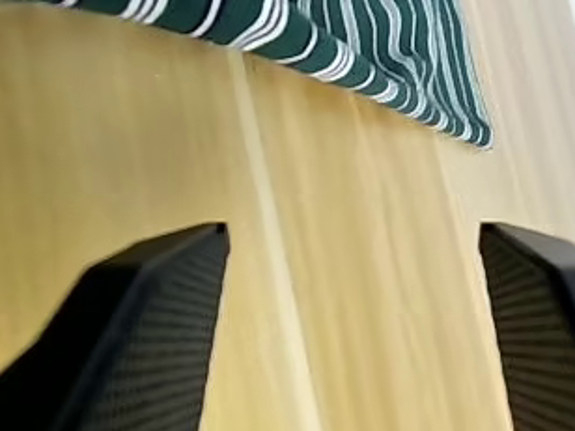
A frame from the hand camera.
From this vantage point, how far off is the point at (x=389, y=58)? Measure in centimeters. Format: JSON -> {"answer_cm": 24.7}
Say which is more distant from the camera: the point at (x=555, y=260) or the point at (x=12, y=280). Format: JSON -> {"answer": "point at (x=12, y=280)"}
The point at (x=294, y=122) and the point at (x=232, y=374): which of them is farther from the lens? Format: JSON -> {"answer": "point at (x=294, y=122)"}
what is distance of the point at (x=280, y=295) to the camera
Measure in centimeters. Format: JSON -> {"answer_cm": 18.5}
Does the point at (x=129, y=336) sit beyond the 10 centimetres mark from the camera? Format: JSON -> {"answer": false}
Roughly how far is the point at (x=555, y=260) from the point at (x=12, y=280) in the actual scene? Measure in centimeters. Format: JSON -> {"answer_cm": 10.3}
